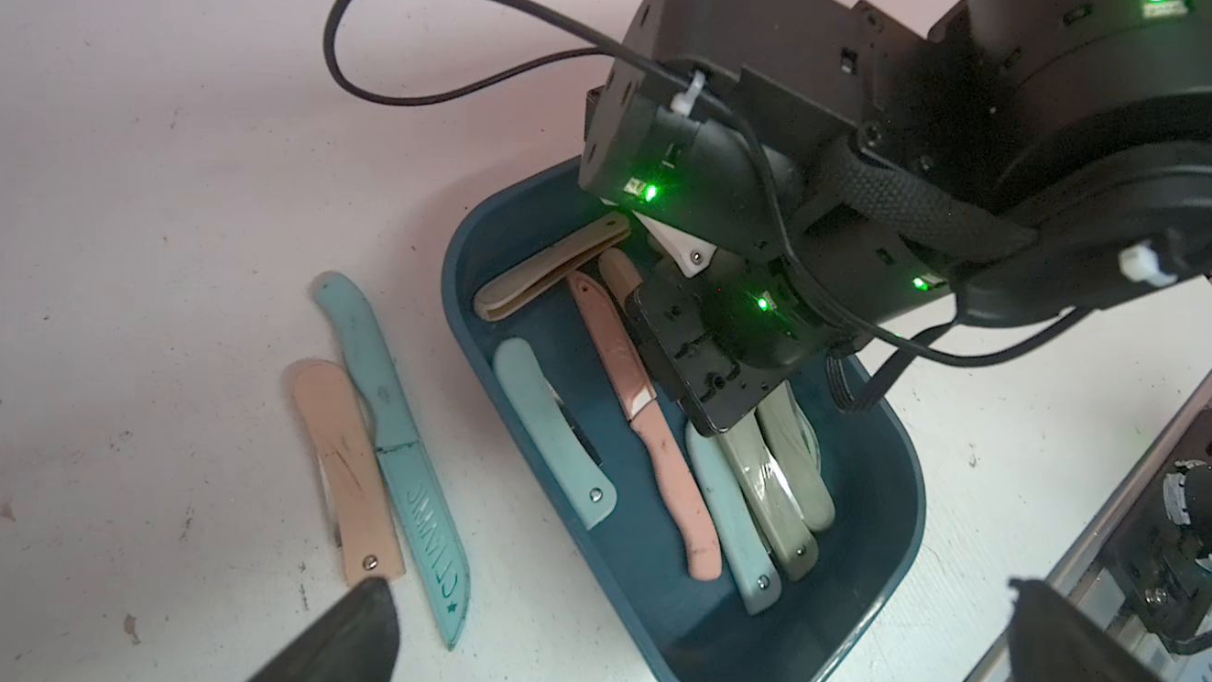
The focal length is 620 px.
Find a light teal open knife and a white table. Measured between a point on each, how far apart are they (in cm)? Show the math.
Light teal open knife: at (392, 428), depth ~ 27.7 cm
White table: at (97, 153), depth ~ 28.8 cm
Difference in the image plane ~ 18.7 cm
Depth difference = 28.8 - 27.7 = 1.1 cm
Straight-line distance = sqrt(difference in the image plane**2 + depth difference**2) = sqrt(18.7**2 + 1.1**2) = 18.7 cm
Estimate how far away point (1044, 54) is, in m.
0.134
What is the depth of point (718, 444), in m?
0.322
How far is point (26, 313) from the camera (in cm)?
25.5
